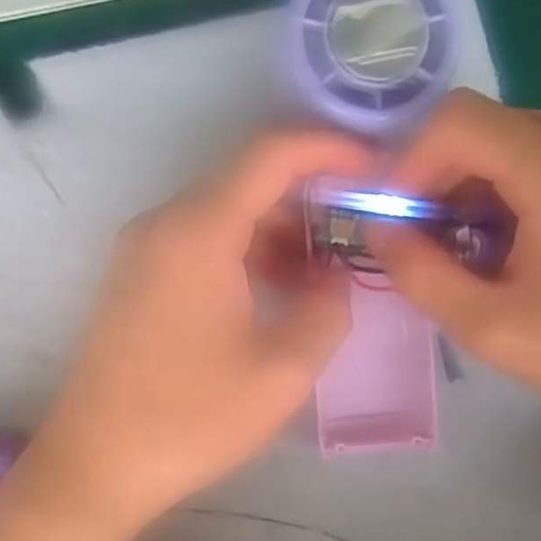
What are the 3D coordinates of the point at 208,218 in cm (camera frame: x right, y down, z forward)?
(-1.7, -1.4, 18.4)

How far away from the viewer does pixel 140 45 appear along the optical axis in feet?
0.86

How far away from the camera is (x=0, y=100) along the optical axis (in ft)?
0.84

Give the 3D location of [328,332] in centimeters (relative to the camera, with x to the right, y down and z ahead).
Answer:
(1.7, 1.9, 19.3)

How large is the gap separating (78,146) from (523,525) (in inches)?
8.88

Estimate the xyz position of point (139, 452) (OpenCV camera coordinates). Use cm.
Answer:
(-3.6, 5.0, 17.5)

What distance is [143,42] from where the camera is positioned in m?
0.26

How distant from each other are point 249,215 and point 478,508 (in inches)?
5.91

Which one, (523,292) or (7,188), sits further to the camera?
(7,188)

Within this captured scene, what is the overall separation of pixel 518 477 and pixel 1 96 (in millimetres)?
247

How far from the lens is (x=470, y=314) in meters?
0.19

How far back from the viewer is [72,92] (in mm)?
257

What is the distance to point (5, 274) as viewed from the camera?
0.24 meters

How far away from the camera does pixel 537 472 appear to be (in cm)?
24.7

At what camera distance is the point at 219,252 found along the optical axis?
0.18 m

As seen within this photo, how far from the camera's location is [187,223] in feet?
0.60

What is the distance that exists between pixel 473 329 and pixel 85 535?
4.87 inches

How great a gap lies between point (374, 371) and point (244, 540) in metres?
0.08

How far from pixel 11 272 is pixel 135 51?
9.7 centimetres

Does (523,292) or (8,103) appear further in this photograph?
(8,103)
